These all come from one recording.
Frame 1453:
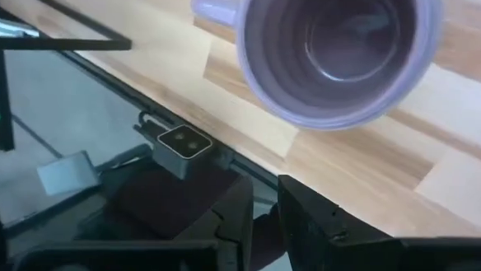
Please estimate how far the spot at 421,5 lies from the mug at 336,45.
107 mm
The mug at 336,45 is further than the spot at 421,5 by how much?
105 mm
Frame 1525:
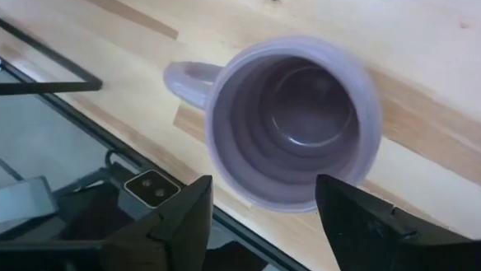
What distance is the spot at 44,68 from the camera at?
340 mm
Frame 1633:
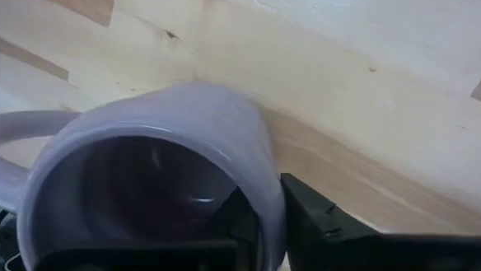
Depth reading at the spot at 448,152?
150 mm
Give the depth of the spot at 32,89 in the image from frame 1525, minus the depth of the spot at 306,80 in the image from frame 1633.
77 mm
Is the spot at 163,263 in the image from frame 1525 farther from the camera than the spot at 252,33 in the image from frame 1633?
no
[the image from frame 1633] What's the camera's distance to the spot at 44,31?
207 mm
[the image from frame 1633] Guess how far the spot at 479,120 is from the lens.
143 mm
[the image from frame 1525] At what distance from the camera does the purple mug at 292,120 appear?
212 mm
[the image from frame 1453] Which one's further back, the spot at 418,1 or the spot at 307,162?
the spot at 307,162
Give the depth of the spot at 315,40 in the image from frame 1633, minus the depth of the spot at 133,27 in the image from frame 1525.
-115 mm
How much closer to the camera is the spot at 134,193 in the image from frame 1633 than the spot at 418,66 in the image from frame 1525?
46 mm
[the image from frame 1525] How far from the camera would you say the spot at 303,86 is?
207 mm
